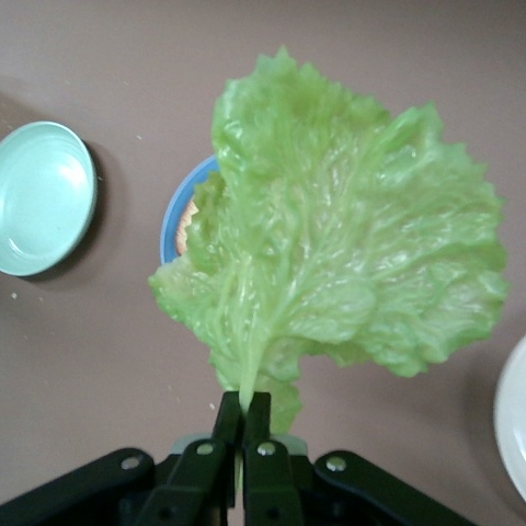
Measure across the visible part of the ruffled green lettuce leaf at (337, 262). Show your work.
Real size ≈ 10.6 cm
Edges: (198, 209), (496, 322)
Apparent size = √((496 - 198)² + (322 - 209)²) = 319 px
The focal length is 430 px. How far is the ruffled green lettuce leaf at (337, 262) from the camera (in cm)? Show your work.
Depth = focal length × real size / apparent size = 430 × 10.6 / 319 = 14.3 cm
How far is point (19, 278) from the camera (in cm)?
54.2
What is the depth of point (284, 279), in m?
0.132
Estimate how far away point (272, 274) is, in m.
0.133
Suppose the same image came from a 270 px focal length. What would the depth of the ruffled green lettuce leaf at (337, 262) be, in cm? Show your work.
Depth = focal length × real size / apparent size = 270 × 10.6 / 319 = 9.0 cm
